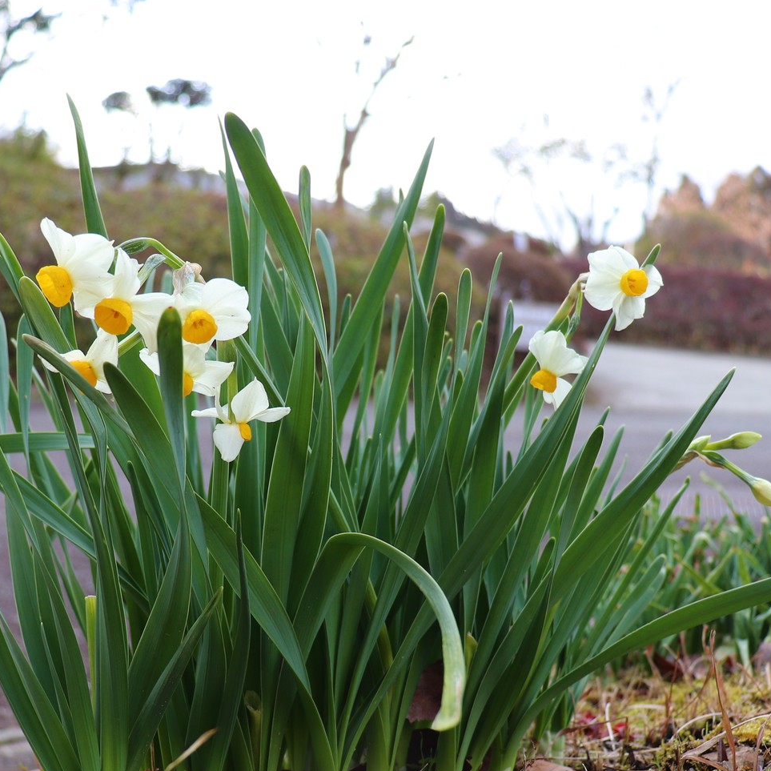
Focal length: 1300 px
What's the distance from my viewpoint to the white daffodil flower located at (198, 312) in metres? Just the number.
0.456
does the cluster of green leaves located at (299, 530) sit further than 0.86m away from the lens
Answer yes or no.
No
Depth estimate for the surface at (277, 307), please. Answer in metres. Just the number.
0.589
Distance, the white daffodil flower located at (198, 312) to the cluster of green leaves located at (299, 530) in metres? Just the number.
0.111
